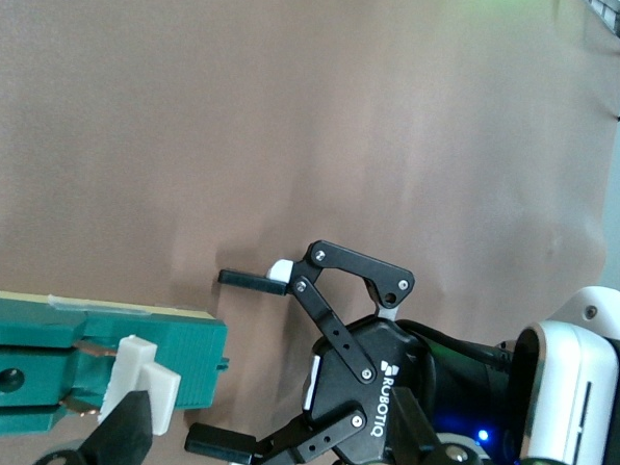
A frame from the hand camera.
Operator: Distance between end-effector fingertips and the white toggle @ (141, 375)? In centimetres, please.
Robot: Approx. 5 centimetres
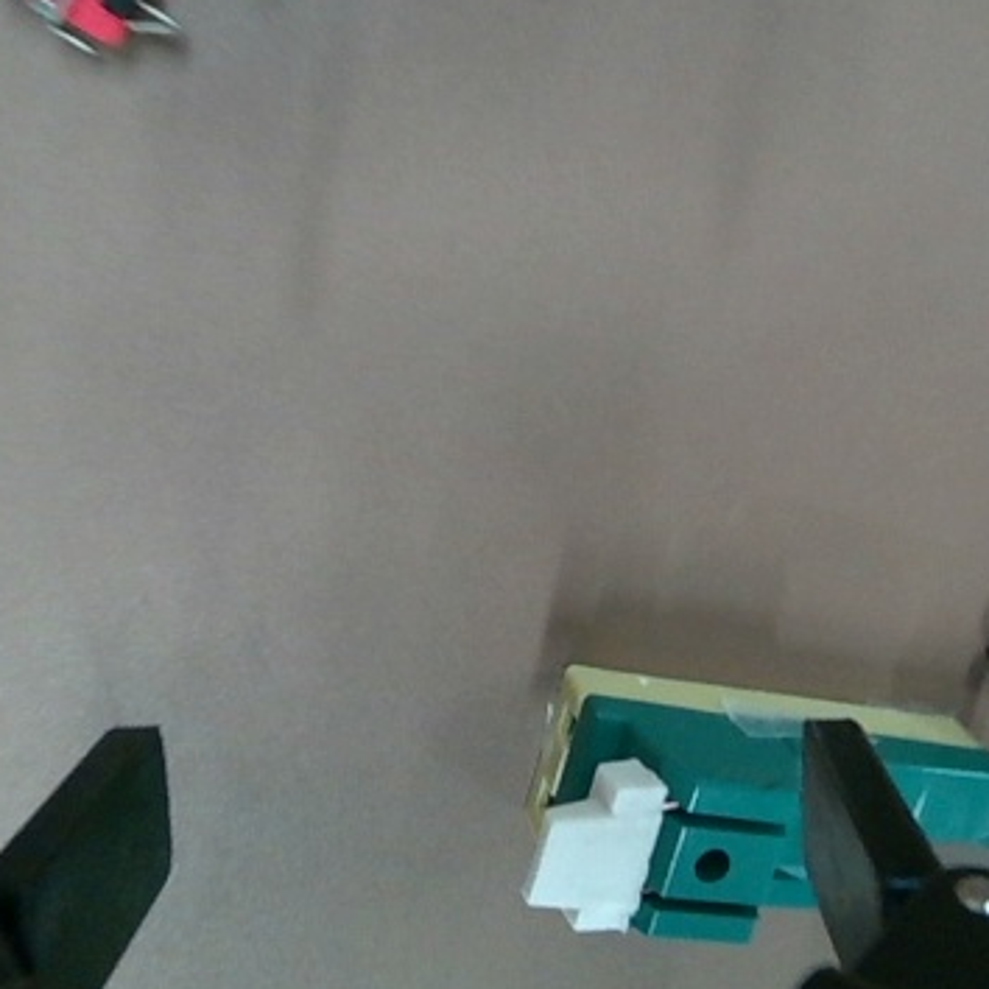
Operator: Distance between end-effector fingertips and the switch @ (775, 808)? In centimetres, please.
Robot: Approx. 11 centimetres
